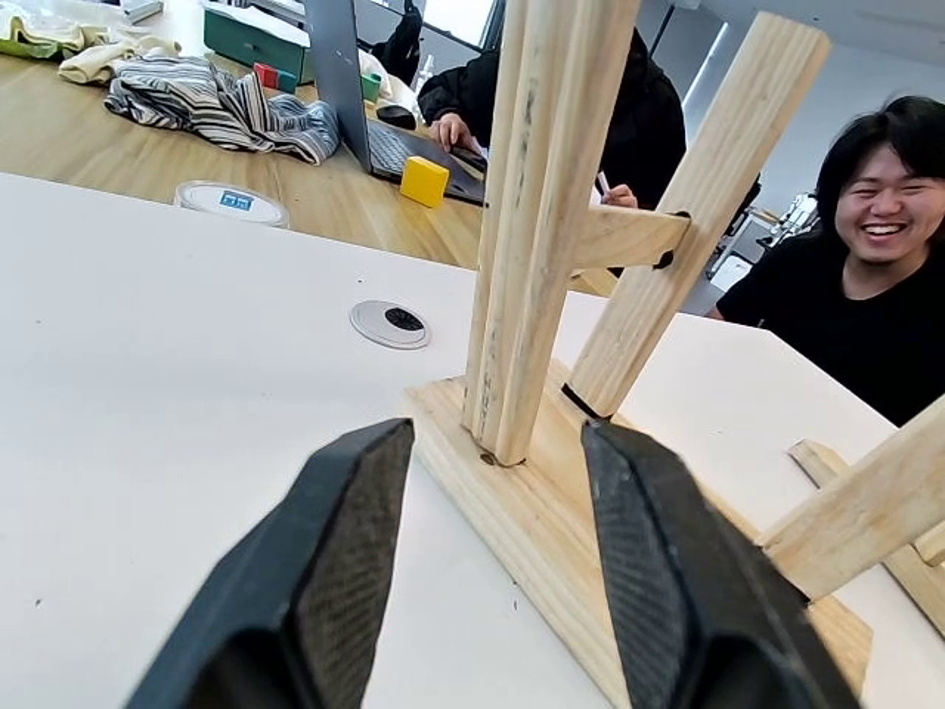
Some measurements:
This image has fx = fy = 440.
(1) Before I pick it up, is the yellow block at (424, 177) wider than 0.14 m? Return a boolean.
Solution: false
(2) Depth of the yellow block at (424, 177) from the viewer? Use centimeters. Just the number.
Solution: 64.5
